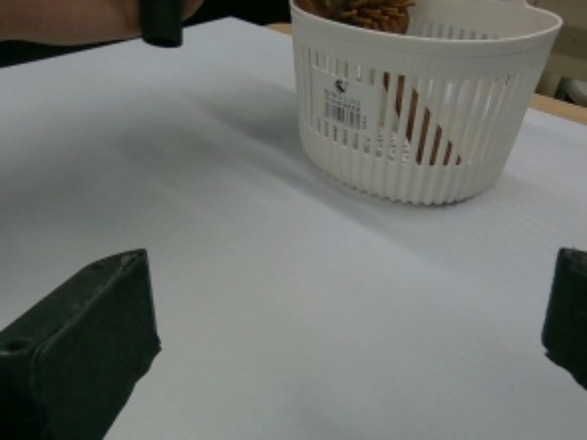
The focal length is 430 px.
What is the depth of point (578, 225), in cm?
26.3
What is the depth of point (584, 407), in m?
0.172
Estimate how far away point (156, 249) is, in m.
0.242
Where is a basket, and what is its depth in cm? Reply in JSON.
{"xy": [422, 102], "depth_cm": 22.7}
